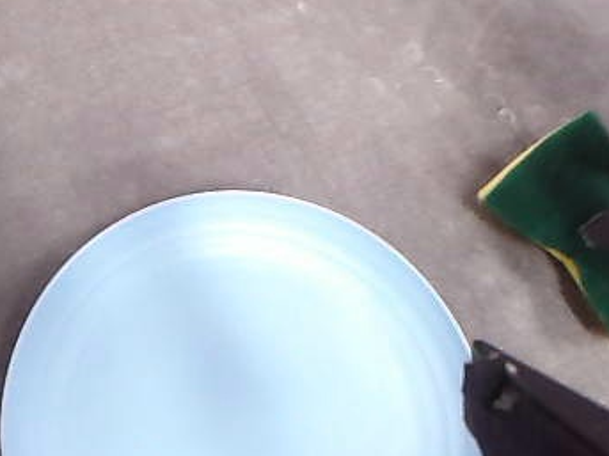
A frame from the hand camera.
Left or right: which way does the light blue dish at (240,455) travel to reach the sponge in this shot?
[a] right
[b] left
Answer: a
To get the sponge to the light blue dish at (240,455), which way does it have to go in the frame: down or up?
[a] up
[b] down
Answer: b
